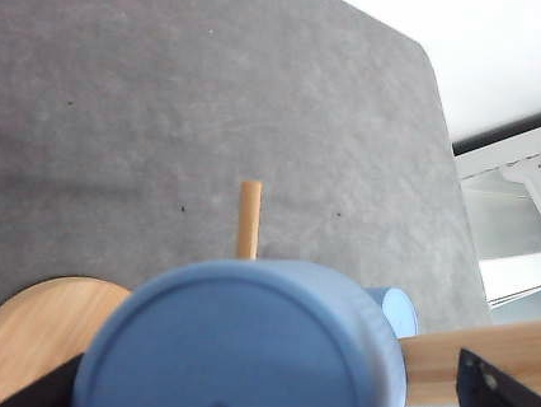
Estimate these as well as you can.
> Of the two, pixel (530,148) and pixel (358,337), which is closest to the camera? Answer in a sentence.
That's pixel (358,337).
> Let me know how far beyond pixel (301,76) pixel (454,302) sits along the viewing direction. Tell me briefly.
Close to 15.1 cm.
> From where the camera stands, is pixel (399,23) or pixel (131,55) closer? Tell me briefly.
Looks like pixel (131,55).
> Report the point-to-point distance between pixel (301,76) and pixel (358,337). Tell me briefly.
About 57.2 cm.
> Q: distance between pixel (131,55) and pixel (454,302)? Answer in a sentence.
I'd say 55.8 cm.
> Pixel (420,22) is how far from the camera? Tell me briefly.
Estimated at 89.5 cm.
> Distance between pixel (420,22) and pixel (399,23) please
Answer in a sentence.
That's roughly 4.0 cm.
